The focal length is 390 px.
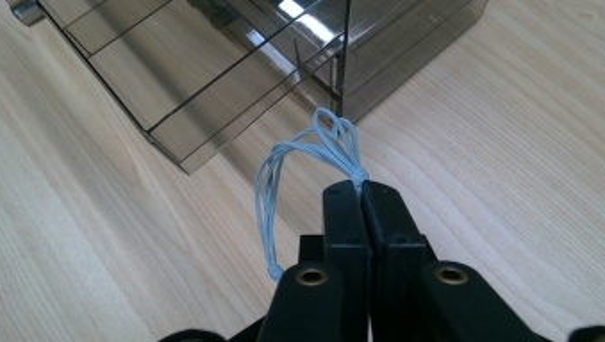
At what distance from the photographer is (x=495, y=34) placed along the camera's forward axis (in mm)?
257

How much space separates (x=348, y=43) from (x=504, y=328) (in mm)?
134

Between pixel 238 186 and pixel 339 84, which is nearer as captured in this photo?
pixel 339 84

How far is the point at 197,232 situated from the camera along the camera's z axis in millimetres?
215

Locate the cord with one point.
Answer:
[323, 152]

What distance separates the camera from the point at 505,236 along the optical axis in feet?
0.67

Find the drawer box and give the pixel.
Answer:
(241, 52)

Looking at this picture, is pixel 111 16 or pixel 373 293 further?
pixel 111 16

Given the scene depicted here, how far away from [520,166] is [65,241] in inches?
10.22

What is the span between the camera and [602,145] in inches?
8.69

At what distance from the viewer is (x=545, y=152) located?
22.1 centimetres

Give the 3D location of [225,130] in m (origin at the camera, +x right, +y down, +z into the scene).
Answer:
(-0.030, -0.016, 0.154)

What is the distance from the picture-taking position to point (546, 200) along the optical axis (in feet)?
0.69

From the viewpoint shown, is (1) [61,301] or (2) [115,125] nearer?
(1) [61,301]

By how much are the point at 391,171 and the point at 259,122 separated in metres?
0.09

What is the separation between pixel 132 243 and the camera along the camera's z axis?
0.703 feet

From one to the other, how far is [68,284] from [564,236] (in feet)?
0.88

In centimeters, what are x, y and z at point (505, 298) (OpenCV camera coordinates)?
(10.5, 6.6, 19.0)

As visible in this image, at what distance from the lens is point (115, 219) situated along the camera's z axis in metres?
0.22
